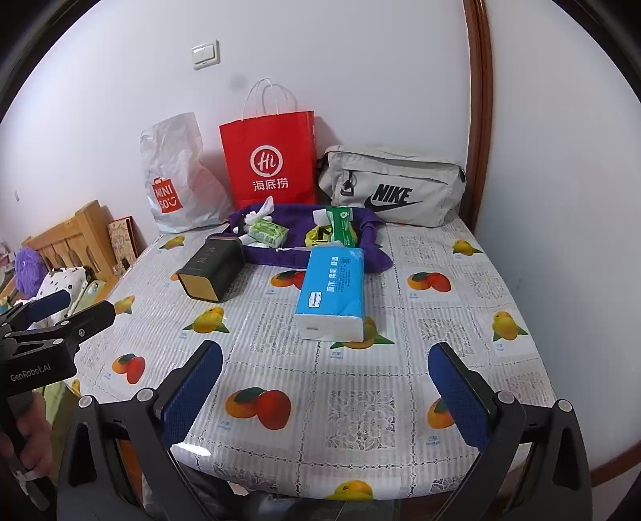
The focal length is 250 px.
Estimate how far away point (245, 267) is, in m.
0.485
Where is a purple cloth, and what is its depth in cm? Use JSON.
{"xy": [297, 217], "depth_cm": 62.4}
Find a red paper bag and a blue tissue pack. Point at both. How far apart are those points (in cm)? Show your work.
Red paper bag: pixel (270, 152), depth ≈ 55.4 cm
Blue tissue pack: pixel (330, 311), depth ≈ 30.8 cm
Offset across the image ≈ 37.7 cm
Depth offset = 55.4 - 30.8 = 24.6 cm
Distance = sqrt(offset across the image^2 + depth offset^2) = sqrt(37.7^2 + 24.6^2) = 45.0 cm
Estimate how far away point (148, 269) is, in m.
0.504
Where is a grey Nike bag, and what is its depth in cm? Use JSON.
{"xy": [406, 187], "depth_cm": 53.9}
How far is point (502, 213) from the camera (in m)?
0.560
